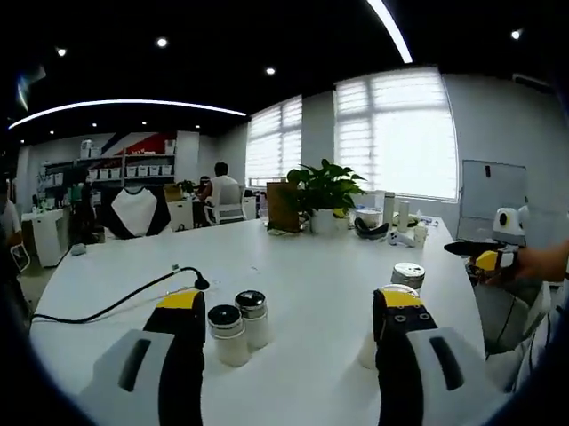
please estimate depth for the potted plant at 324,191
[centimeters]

86.5

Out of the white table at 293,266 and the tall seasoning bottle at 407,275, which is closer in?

tall seasoning bottle

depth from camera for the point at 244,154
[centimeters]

426.7

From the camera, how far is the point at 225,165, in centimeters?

262.6

